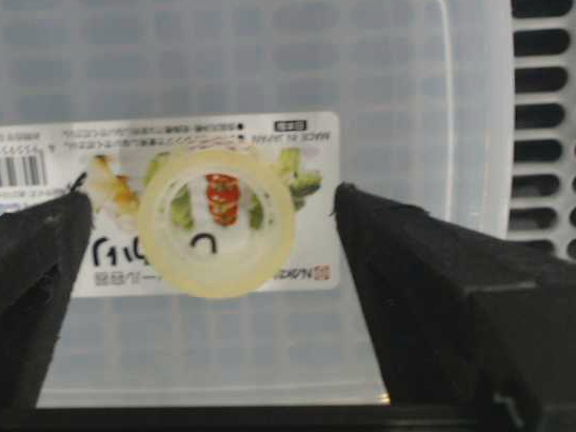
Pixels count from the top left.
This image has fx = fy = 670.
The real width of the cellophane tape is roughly 4.4 cm.
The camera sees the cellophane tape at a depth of 19.0 cm.
